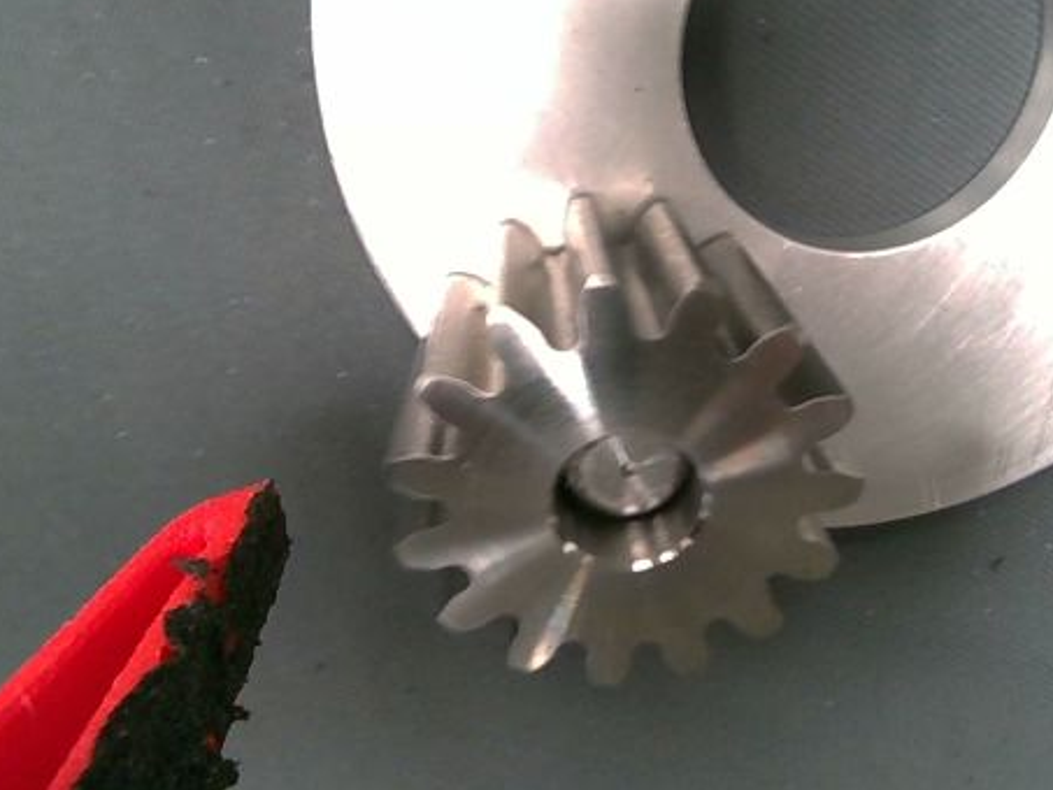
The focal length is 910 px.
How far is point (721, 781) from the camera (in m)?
0.168
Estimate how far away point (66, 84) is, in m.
0.113
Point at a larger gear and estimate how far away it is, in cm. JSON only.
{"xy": [619, 431], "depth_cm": 9.2}
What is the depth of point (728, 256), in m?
0.113
